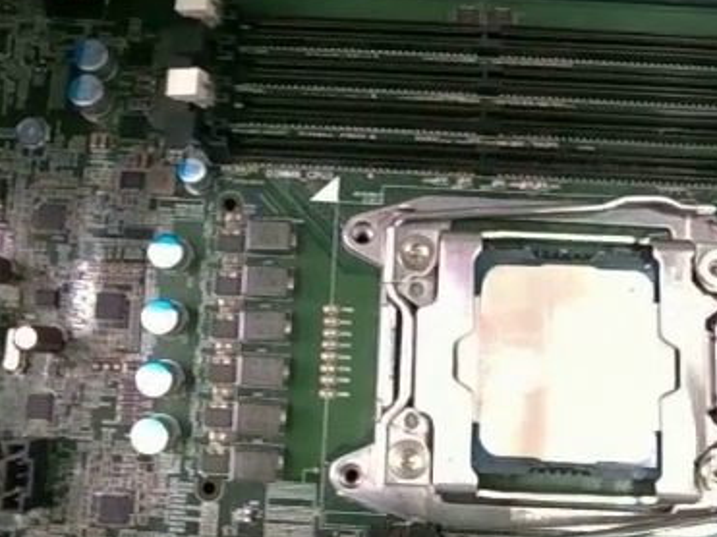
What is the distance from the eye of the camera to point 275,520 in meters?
0.17

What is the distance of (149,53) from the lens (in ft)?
0.62

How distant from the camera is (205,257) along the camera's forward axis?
0.595 ft

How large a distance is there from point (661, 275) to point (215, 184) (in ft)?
0.35

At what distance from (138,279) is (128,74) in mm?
51

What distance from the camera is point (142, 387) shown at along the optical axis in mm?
169

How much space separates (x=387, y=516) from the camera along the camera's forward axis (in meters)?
0.17

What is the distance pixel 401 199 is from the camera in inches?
7.24

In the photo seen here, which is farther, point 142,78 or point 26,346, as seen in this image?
point 142,78

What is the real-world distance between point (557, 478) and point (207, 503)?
7.9cm

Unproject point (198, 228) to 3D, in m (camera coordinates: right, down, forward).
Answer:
(-0.038, -0.009, 0.183)

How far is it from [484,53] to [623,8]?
0.04m

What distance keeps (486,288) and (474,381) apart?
2.1 centimetres

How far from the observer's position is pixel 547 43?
0.19 meters

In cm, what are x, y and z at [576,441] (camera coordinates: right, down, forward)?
(4.8, 3.8, 16.8)

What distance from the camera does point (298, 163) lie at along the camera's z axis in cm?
18.4

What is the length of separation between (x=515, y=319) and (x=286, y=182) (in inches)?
2.46

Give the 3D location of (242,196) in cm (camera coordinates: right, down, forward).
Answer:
(-2.8, -1.7, 18.4)

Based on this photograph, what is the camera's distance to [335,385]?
17.7cm
